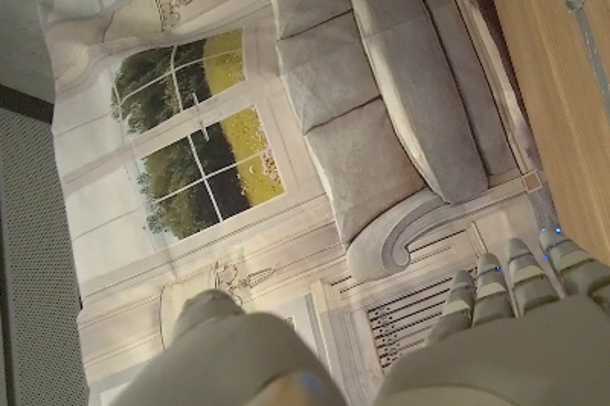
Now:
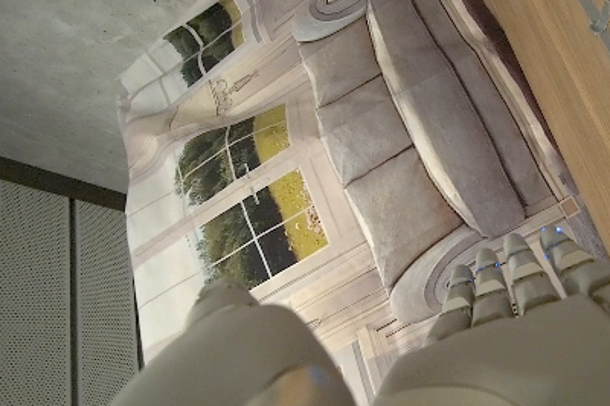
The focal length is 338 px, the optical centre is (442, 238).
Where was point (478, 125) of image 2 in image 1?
[450, 84]
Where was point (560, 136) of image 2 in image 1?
[530, 109]
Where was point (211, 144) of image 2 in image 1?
[154, 65]
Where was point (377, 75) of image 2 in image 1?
[347, 10]
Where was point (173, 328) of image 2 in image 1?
[111, 266]
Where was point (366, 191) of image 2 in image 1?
[328, 140]
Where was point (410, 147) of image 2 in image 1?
[378, 98]
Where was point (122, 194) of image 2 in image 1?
[48, 104]
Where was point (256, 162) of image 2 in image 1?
[207, 93]
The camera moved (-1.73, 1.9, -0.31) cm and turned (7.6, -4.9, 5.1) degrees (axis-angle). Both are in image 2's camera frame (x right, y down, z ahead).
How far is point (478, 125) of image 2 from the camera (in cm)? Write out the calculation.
In image 1: (450, 84)
Lens distortion: small, but non-square pixels can throw off triangulation
Depth by eye: about 58.1 cm
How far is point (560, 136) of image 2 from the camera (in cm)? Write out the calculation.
In image 1: (530, 109)
Lens distortion: small, but non-square pixels can throw off triangulation
Depth by eye: about 51.2 cm
